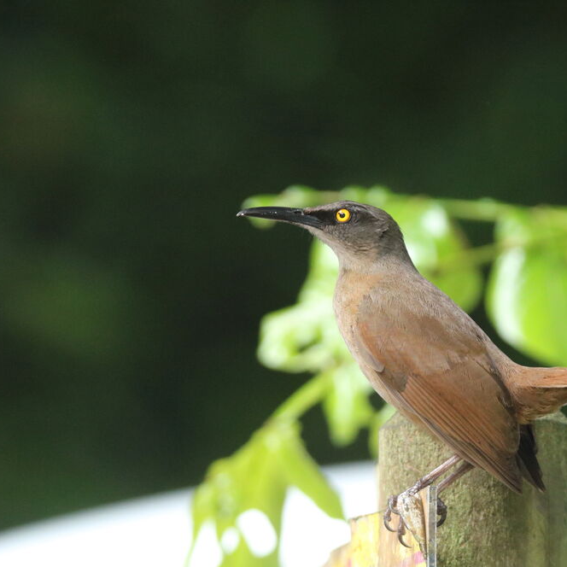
In camera coordinates, the brown bird has a depth of 71.1 centimeters.
